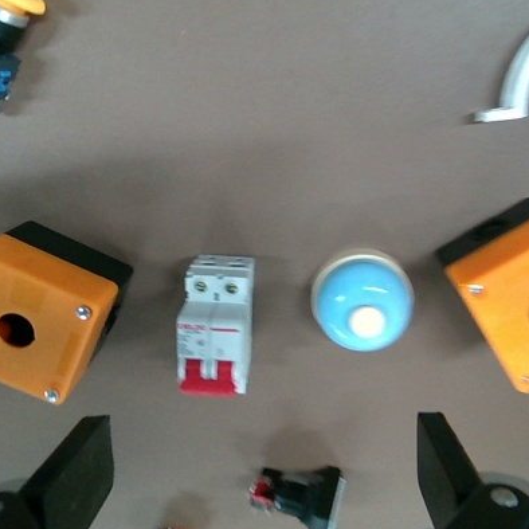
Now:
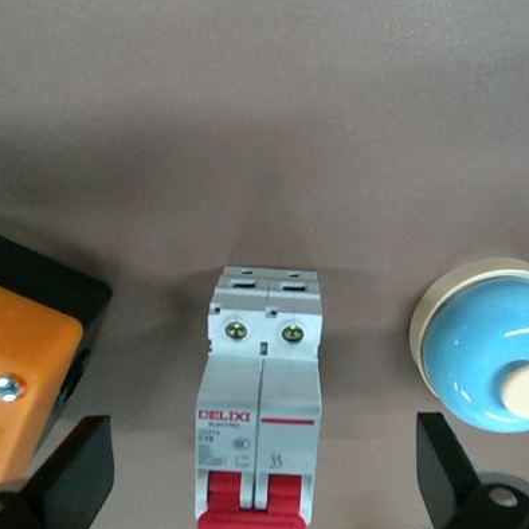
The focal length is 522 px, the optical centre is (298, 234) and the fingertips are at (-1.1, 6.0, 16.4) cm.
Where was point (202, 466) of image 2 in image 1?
[181, 355]
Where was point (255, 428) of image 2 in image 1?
[208, 334]
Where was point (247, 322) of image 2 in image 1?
[207, 282]
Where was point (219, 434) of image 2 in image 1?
[190, 337]
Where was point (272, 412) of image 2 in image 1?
[216, 325]
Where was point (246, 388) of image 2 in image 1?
[204, 313]
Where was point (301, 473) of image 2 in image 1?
[233, 360]
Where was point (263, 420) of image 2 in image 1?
[212, 329]
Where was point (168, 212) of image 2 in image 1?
[165, 222]
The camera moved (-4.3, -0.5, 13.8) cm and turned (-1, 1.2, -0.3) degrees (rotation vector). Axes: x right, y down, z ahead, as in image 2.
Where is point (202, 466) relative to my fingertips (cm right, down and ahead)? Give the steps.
In image 1: (181, 355)
Lens distortion: small
With the camera's turn undone = (181, 355) rotated by (1, -1.2, 0.3) degrees = (169, 345)
Disparity in y = 345 - 466 = -121 px
Pixels from centre = 345 - 234 = 111 px
Depth = (focal length * move down - pixels from centre * move ahead) / disparity = (522 * (-0.5) - 111 * 13.8) / (-121) = (-261 - 1531.8) / (-121) = -1792.8 / (-121) = 14.8 cm
Right of the camera = (x - centre x) * depth / focal length = (202 - 298) * 14.8 / 522 = -2.7 cm
Down from the camera = (y - centre y) * depth / focal length = (466 - 234) * 14.8 / 522 = 6.6 cm
Offset = (right, down, depth) - fingertips = (-2.7, 6.6, 14.8) - (-1.1, 6.0, 16.4) = (-1.6, 0.6, -1.6) cm
Between the fingers? yes
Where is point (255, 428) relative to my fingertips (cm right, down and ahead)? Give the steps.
In image 1: (208, 334)
Lens distortion: small
With the camera's turn undone = (208, 334) rotated by (1, -1.2, 0.3) degrees = (197, 324)
Disparity in y = 324 - 428 = -104 px
Pixels from centre = 324 - 234 = 90 px
Depth = (focal length * move down - pixels from centre * move ahead) / disparity = (522 * (-0.5) - 90 * 13.8) / (-104) = (-261 - 1242) / (-104) = -1503 / (-104) = 14.5 cm
Right of the camera = (x - centre x) * depth / focal length = (255 - 298) * 14.5 / 522 = -1.2 cm
Down from the camera = (y - centre y) * depth / focal length = (428 - 234) * 14.5 / 522 = 5.4 cm
Offset = (right, down, depth) - fingertips = (-1.2, 5.4, 14.5) - (-1.1, 6.0, 16.4) = (-0.1, -0.6, -1.9) cm
Between the fingers? yes
